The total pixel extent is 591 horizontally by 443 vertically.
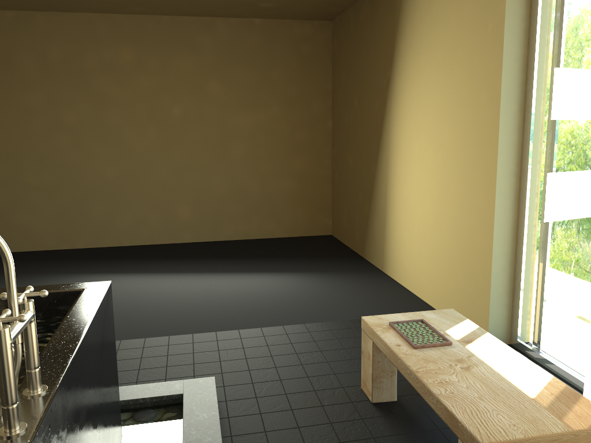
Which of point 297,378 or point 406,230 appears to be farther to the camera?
point 406,230

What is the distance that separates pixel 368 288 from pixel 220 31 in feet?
11.6

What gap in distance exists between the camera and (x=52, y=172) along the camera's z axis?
585 centimetres

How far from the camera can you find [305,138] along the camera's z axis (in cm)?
639

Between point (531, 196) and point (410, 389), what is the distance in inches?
52.1

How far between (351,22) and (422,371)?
4.40 metres

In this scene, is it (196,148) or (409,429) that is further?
(196,148)

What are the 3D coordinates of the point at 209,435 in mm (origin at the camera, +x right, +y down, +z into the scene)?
(-366, 943, 2171)

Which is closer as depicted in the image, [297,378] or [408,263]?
[297,378]

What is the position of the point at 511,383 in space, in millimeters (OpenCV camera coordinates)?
(817, 643, 1940)

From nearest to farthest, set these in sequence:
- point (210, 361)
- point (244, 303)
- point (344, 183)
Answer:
point (210, 361) → point (244, 303) → point (344, 183)

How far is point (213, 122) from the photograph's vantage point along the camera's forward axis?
6.14 m

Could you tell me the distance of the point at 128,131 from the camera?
5.95 metres

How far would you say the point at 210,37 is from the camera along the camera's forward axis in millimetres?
5976

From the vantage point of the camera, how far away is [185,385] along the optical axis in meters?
2.60

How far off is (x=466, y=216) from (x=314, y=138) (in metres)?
3.29

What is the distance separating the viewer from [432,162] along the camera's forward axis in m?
3.83

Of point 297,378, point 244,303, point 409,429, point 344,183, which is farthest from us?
point 344,183

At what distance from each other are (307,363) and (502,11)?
7.61ft

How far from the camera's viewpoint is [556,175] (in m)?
2.79

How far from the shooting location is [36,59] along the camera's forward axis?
564 centimetres

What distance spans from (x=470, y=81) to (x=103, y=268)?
3847 mm

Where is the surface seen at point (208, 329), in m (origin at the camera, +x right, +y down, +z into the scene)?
(-0.60, 0.80, 3.54)
